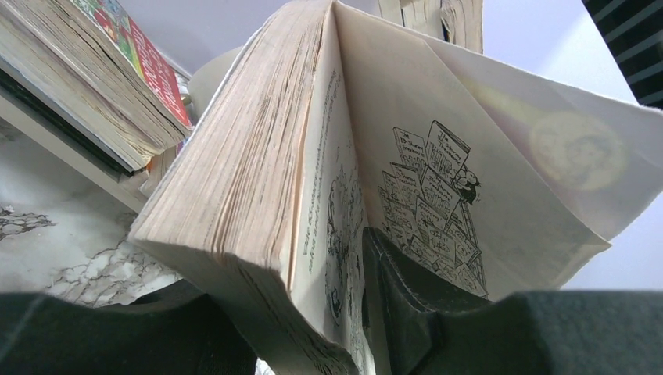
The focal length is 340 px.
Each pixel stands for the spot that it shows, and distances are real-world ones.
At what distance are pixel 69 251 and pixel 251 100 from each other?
12.63 inches

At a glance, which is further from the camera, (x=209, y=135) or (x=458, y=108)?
(x=458, y=108)

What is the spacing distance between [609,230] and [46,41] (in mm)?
294

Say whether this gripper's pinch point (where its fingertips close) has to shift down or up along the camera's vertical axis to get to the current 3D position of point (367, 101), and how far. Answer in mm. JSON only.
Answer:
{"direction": "up", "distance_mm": 56}

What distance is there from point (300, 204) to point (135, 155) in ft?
0.858

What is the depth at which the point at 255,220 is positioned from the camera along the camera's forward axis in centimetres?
6.5

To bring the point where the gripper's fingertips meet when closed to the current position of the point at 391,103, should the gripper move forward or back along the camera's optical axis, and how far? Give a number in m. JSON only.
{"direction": "back", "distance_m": 0.019}

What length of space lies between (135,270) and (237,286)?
376 millimetres

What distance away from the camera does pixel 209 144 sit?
0.079 m

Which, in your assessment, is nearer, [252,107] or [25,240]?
[252,107]

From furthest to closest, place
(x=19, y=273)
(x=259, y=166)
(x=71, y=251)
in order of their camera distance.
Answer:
(x=71, y=251) → (x=19, y=273) → (x=259, y=166)

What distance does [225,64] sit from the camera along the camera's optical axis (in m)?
0.603

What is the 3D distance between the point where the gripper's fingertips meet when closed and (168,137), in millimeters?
191

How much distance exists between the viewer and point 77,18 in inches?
7.94

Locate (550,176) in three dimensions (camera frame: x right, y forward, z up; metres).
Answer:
(0.064, 0.100, 0.005)

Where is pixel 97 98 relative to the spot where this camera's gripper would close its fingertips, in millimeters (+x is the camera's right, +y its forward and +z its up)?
(-161, 89, 85)

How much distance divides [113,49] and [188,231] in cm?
21.8

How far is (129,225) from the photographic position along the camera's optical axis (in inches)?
15.59

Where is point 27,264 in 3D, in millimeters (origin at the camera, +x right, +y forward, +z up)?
(-246, 269, -58)

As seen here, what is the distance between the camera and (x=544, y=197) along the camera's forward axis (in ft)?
0.344

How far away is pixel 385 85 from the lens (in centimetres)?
12.6

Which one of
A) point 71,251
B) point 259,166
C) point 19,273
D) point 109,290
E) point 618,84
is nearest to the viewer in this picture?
point 259,166

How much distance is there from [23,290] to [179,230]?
0.294m

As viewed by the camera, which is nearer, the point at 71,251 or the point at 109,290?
the point at 71,251

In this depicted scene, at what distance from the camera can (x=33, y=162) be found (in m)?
0.307

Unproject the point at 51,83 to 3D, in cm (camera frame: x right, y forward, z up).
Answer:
(-18.9, 22.4, 7.2)

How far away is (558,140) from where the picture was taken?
0.307 feet
